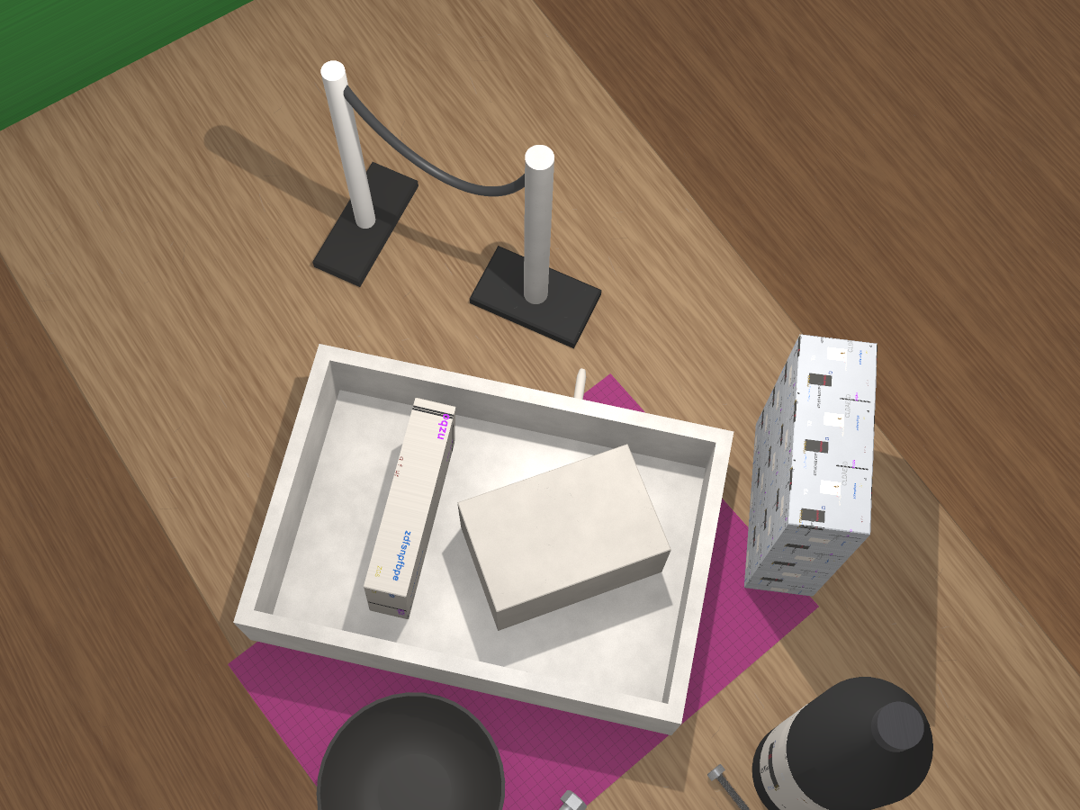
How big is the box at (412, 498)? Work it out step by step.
Actual size ≈ 18.8 cm
Edges: (383, 613), (438, 403)
Size in the image = √((438 - 383)² + (613 - 403)²) = 217 px
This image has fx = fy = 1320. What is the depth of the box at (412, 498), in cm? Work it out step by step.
Distance = focal length × actual size / size in the image = 1320 × 18.8 / 217 = 114.4 cm
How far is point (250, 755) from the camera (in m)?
1.847
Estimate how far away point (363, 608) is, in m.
1.180
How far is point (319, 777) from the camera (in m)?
1.087
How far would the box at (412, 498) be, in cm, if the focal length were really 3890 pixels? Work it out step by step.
Distance = focal length × actual size / size in the image = 3890 × 18.8 / 217 = 337.0 cm
